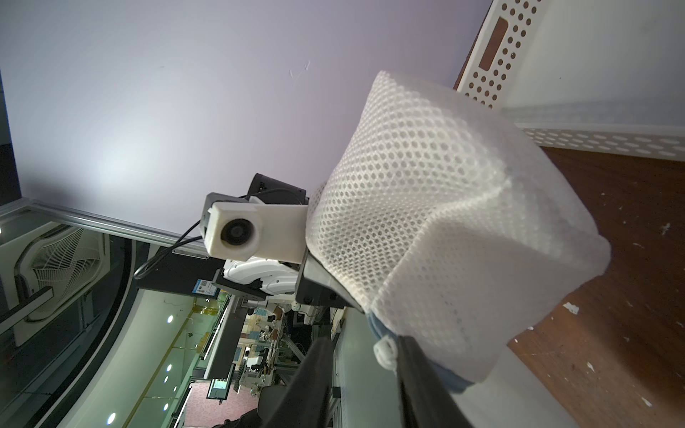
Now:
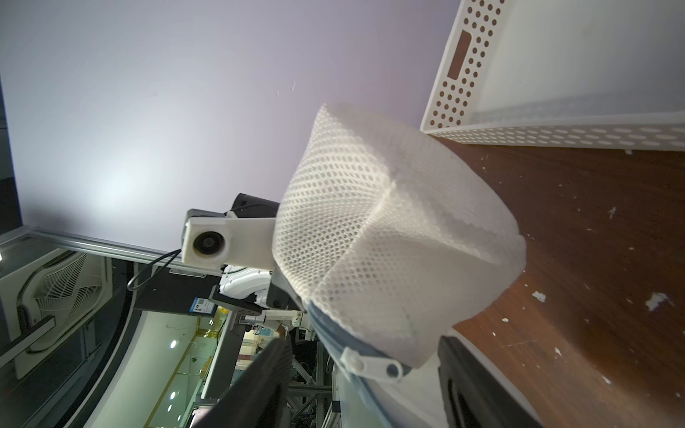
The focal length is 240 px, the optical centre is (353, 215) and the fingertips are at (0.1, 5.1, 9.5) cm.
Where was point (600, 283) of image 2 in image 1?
[645, 302]
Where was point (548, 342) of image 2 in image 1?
[579, 356]
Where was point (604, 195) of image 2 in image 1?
[656, 210]
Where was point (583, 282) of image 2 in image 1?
[624, 298]
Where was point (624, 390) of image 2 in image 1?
[668, 415]
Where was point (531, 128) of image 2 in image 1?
[567, 131]
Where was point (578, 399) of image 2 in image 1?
[611, 417]
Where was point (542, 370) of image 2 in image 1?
[570, 383]
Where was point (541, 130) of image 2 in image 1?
[579, 135]
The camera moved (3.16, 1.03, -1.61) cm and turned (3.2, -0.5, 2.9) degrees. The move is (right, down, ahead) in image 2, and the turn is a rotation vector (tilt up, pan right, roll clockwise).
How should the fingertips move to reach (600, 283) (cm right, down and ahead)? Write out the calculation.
Same point in image 1: (645, 302)
Lens distortion: small
Without the rotation = (645, 302) rotated by (-3.2, 0.5, -2.9) degrees = (661, 303)
Shift in x = 661 − 600 = 61 px
Pixels from centre = 661 − 353 = 308 px
Depth = (focal length × move right − pixels from centre × move ahead) ÷ shift = (240 × 3.16 − 308 × (-1.61)) ÷ 61 = (758.4 − (-495.88)) ÷ 61 = 1254.28 ÷ 61 = 20.6 cm
Right of the camera ≈ 21.3 cm
Down from the camera ≈ 5.4 cm
Offset = (right, down, depth) − fingertips = (21.3, 5.4, 20.6) − (0.1, 5.1, 9.5) = (21.2, 0.3, 11.1) cm
Would the fingertips close on that exact spot? no
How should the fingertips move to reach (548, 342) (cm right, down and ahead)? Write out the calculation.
Same point in image 1: (579, 356)
Lens distortion: small
Without the rotation = (579, 356) rotated by (-3.2, 0.5, -2.9) degrees = (598, 364)
Shift in x = 598 − 548 = 50 px
Pixels from centre = 598 − 353 = 245 px
Depth = (focal length × move right − pixels from centre × move ahead) ÷ shift = (240 × 3.16 − 245 × (-1.61)) ÷ 50 = (758.4 − (-394.45)) ÷ 50 = 1152.85 ÷ 50 = 23.1 cm
Right of the camera ≈ 18.8 cm
Down from the camera ≈ 11.4 cm
Offset = (right, down, depth) − fingertips = (18.8, 11.4, 23.1) − (0.1, 5.1, 9.5) = (18.7, 6.3, 13.6) cm
Would the fingertips close on that exact spot? no
